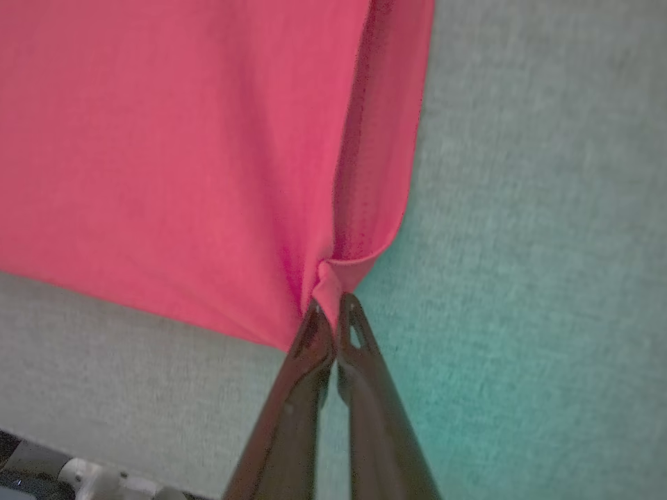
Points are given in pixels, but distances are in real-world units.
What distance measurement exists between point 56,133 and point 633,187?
17.9 centimetres

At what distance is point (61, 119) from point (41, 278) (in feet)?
0.193

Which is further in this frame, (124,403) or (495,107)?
(124,403)

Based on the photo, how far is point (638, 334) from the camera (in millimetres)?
97

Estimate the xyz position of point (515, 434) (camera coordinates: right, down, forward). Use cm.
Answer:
(5.9, 6.0, 10.6)

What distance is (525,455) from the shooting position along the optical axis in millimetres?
106

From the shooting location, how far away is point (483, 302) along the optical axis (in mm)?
103

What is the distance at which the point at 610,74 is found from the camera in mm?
95

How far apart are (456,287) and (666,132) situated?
0.070 m

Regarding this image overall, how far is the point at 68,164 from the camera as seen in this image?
115mm

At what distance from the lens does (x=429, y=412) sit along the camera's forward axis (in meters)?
0.109

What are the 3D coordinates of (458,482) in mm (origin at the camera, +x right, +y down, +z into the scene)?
(43, 80, 111)

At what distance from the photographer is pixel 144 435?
132mm

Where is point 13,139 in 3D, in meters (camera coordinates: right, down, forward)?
(-0.112, -0.039, 0.117)

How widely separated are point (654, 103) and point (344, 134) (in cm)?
8.5

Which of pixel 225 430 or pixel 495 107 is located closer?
pixel 495 107

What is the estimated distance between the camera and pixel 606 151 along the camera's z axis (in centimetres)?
9.6

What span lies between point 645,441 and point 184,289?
0.505ft

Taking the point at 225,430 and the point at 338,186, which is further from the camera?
the point at 225,430

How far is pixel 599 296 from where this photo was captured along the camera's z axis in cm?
9.8

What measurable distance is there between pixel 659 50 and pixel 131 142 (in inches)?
6.13
